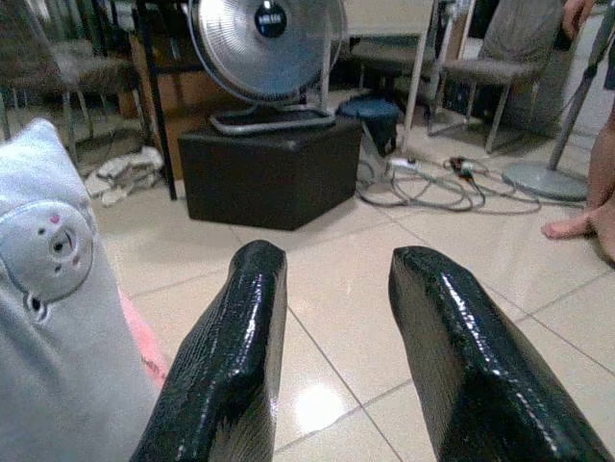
distance camera to point (x=600, y=241): 1.15 metres.
sensor-to-point (x=406, y=186) distance: 1.49 metres.
depth at point (x=418, y=72): 1.59 metres.
distance camera to point (x=425, y=195): 1.43 metres.
closer to camera (point (x=565, y=348) vs point (x=153, y=420)): Point (x=153, y=420).
depth at point (x=251, y=332): 0.06 metres.
